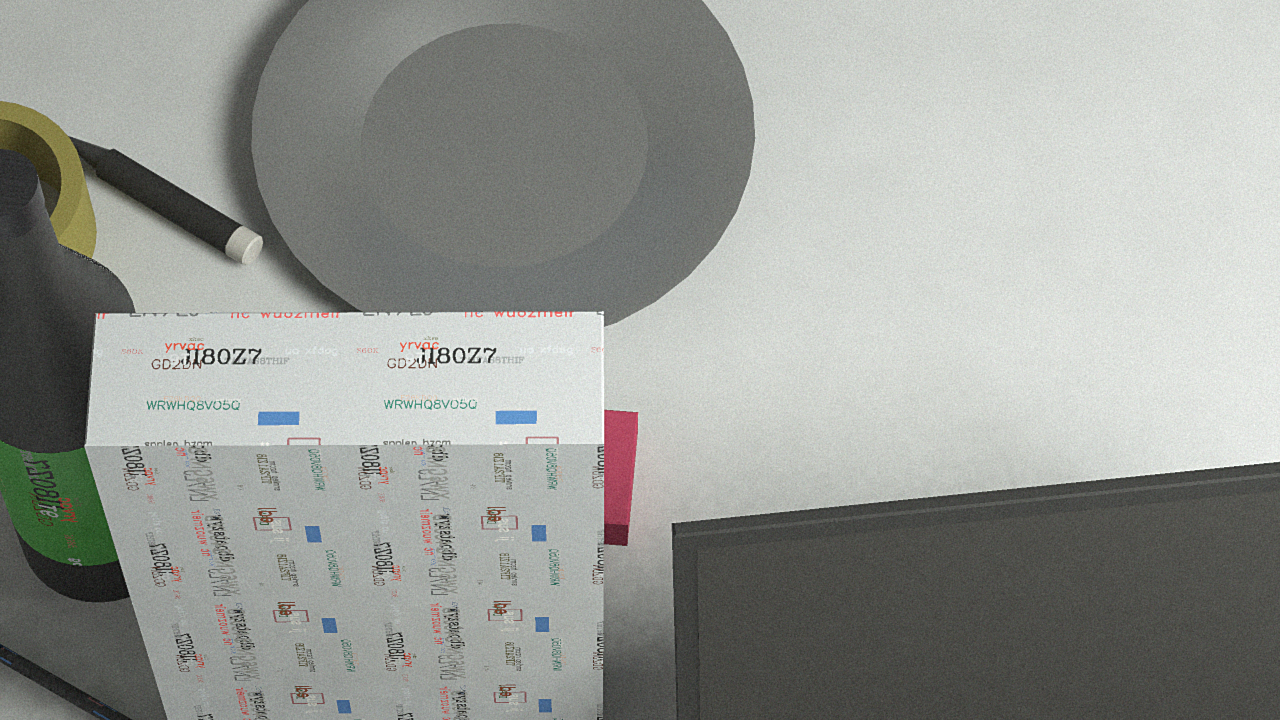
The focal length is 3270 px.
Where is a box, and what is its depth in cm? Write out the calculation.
Position in the image: (358, 510)
Opposite edges: (105, 515), (603, 515)
Size in pixels = 603 - 105 = 498 px
True size ≈ 18.6 cm
Depth = focal length * true size / size in pixels = 3270 * 18.6 / 498 = 122.1 cm
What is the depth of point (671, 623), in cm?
147.7
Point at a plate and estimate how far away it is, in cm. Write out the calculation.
Position in the image: (503, 150)
Opposite edges: (254, 163), (751, 163)
Size in pixels = 751 - 254 = 497 px
True size ≈ 23.9 cm
Depth = focal length * true size / size in pixels = 3270 * 23.9 / 497 = 157.2 cm
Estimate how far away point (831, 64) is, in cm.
162.2
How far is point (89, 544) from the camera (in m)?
1.425
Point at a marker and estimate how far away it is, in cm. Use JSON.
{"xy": [171, 202], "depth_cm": 156.1}
